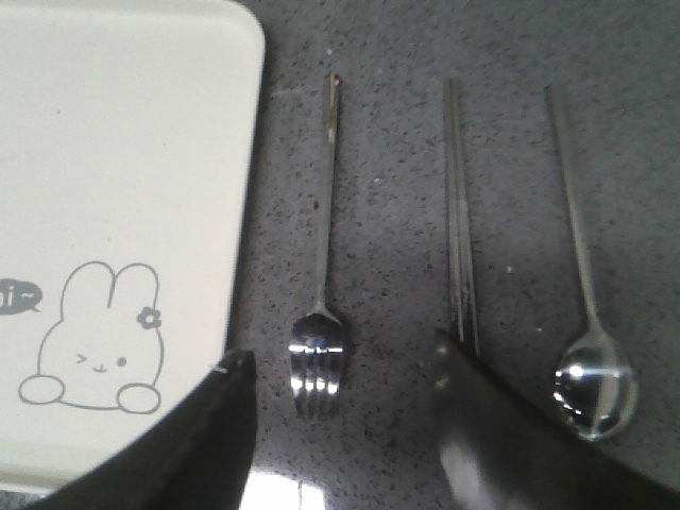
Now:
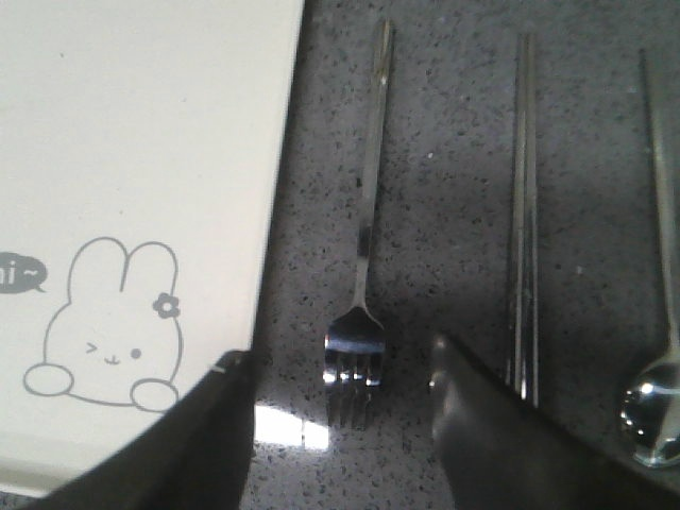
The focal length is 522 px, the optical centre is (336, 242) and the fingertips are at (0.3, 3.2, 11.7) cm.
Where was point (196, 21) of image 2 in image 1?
[174, 81]
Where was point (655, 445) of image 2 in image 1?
[593, 423]
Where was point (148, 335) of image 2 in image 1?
[132, 344]
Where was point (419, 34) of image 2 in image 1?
[362, 83]
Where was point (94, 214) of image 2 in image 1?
[85, 242]
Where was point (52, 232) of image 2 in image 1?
[48, 259]
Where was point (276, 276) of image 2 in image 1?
[247, 288]
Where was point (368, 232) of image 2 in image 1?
[326, 244]
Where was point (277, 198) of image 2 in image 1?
[246, 221]
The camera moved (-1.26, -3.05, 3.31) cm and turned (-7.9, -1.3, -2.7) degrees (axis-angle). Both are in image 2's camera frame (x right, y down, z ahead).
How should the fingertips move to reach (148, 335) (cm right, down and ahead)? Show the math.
Same point in image 1: (132, 344)
Lens distortion: small
Without the rotation = (132, 344) rotated by (7.9, 1.3, 2.7) degrees = (146, 261)
Parallax in y = 261 - 335 = -74 px
Pixels from centre = 261 - 242 = 19 px
Depth = (focal length * move down - pixels from centre * move ahead) / parallax = (522 * (-3.05) - 19 * 3.31) / (-74) = (-1592.1 - 62.89) / (-74) = -1654.99 / (-74) = 22.4 cm
Right of the camera = (x - centre x) * depth / focal length = (148 - 336) * 22.4 / 522 = -8.1 cm
Down from the camera = (y - centre y) * depth / focal length = (335 - 242) * 22.4 / 522 = 4.0 cm
From the fingertips = (right, down, depth) - fingertips = (-8.1, 4.0, 22.4) - (0.3, 3.2, 11.7) = (-8.4, 0.8, 10.7) cm
Would closing now pinch that exact spot? no
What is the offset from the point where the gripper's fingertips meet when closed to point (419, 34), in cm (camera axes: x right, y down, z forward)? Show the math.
Same point in image 1: (362, 83)
Lens distortion: small
Without the rotation = (362, 83) rotated by (7.9, 1.3, 2.7) degrees = (385, 2)
Parallax in x = 385 - 419 = -34 px
Pixels from centre = 385 - 336 = 49 px
Depth = (focal length * move right - pixels from centre * move ahead) / parallax = (522 * (-1.26) - 49 * 3.31) / (-34) = (-657.72 - 162.19) / (-34) = -819.91 / (-34) = 24.1 cm
Right of the camera = (x - centre x) * depth / focal length = (419 - 336) * 24.1 / 522 = 3.8 cm
Down from the camera = (y - centre y) * depth / focal length = (34 - 242) * 24.1 / 522 = -9.6 cm
From the fingertips = (right, down, depth) - fingertips = (3.8, -9.6, 24.1) - (0.3, 3.2, 11.7) = (3.5, -12.8, 12.4) cm
Would closing now pinch that exact spot? no
